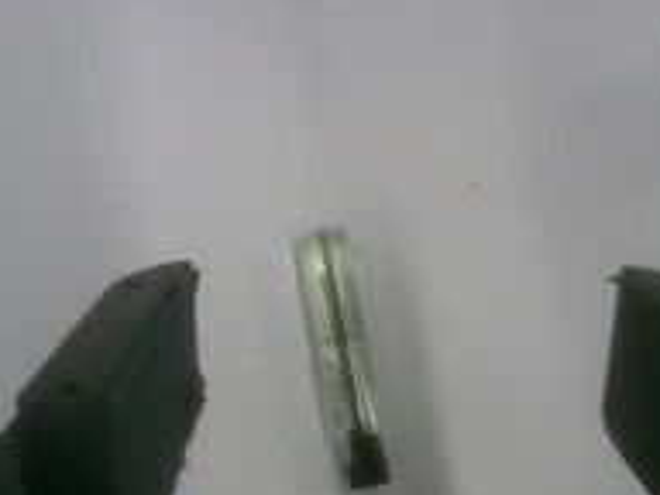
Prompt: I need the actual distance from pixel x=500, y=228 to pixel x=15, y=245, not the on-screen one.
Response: 10.3 cm.

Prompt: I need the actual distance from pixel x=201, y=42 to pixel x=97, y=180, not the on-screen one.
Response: 3.9 cm.

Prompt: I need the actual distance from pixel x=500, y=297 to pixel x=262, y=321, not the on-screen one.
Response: 5.1 cm.

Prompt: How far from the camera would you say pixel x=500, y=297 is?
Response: 16.0 cm.

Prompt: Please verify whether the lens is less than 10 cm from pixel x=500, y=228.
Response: No.

